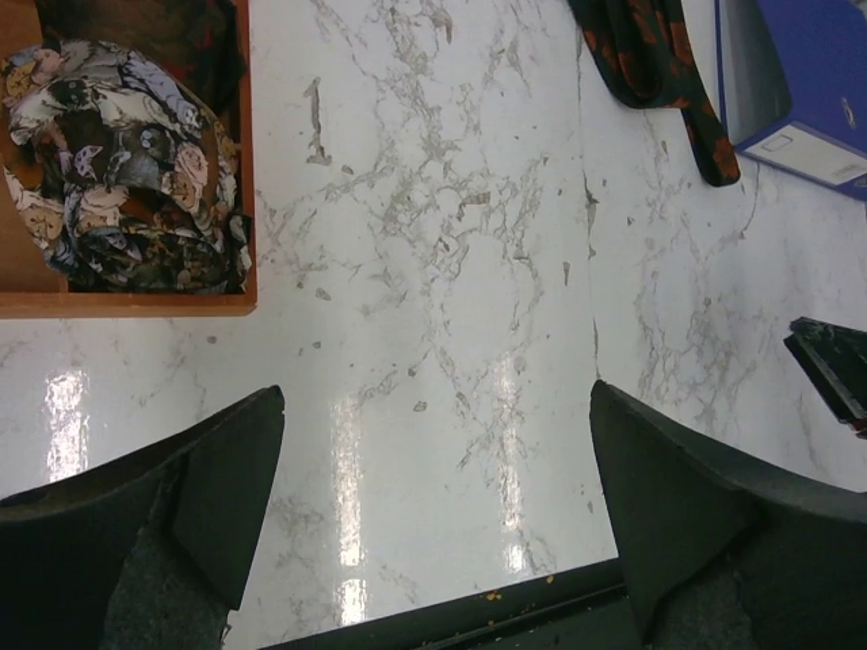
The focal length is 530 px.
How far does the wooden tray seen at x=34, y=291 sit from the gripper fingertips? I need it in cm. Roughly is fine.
I estimate 24 cm.

